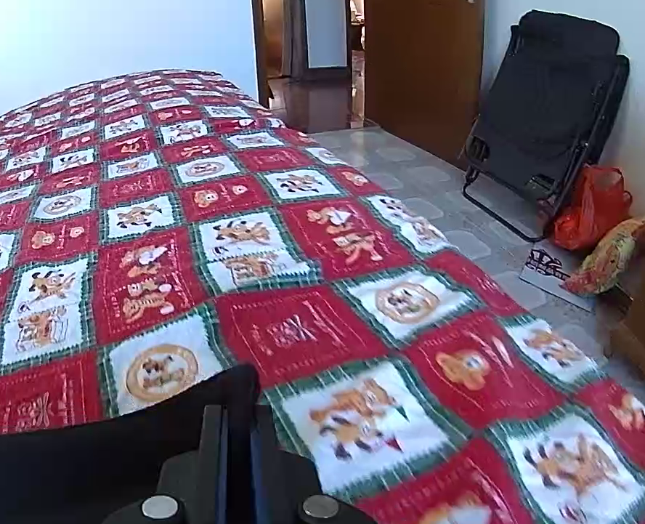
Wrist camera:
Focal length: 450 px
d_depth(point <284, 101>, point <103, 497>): 335.3 centimeters.
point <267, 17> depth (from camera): 344.0 centimeters.
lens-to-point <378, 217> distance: 45.5 centimeters.
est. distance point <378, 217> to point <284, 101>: 330.7 centimeters.
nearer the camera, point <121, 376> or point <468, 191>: Point <121, 376>.
